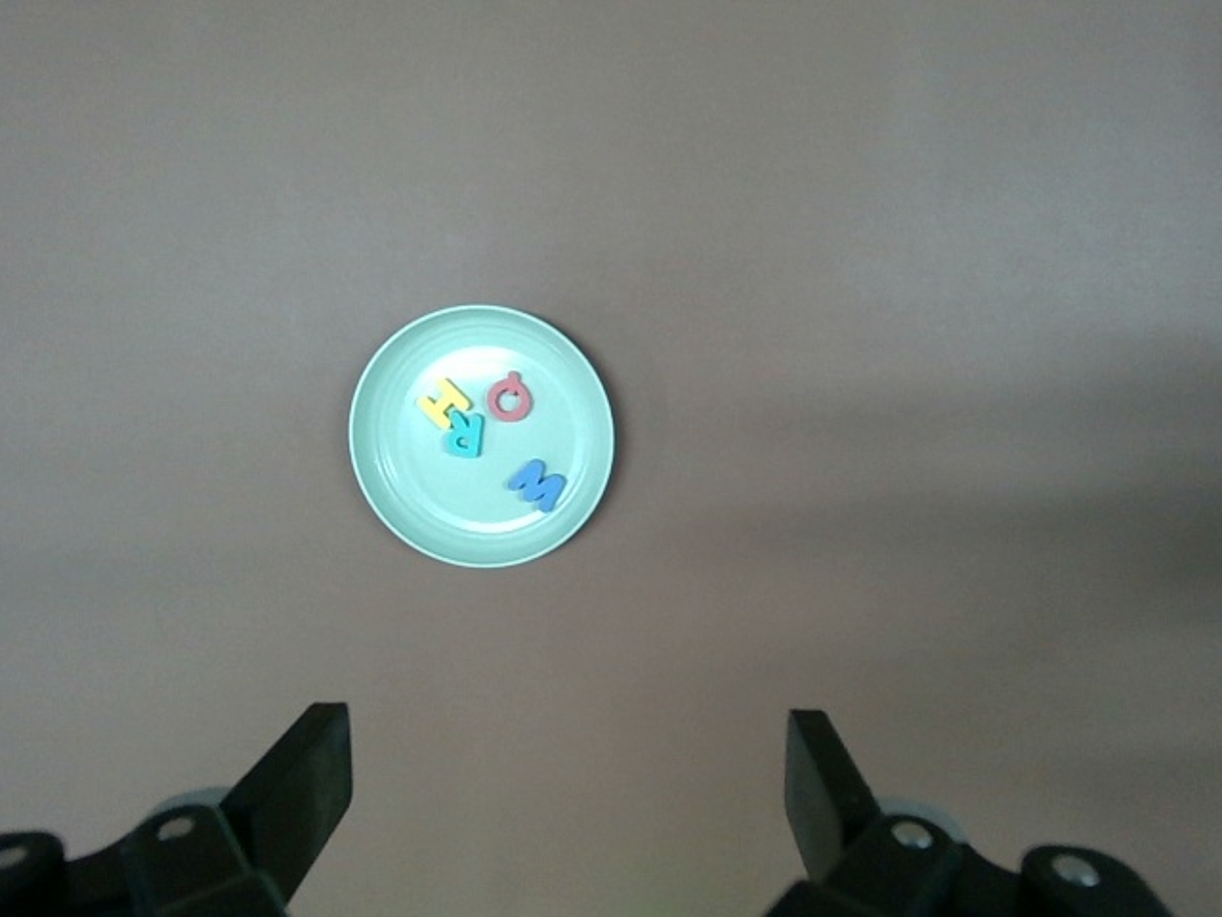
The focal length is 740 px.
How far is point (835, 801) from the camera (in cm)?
11.7
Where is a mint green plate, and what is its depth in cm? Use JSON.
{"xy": [447, 501], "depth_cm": 58.5}
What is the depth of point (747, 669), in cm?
61.9
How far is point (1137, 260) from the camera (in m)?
0.568
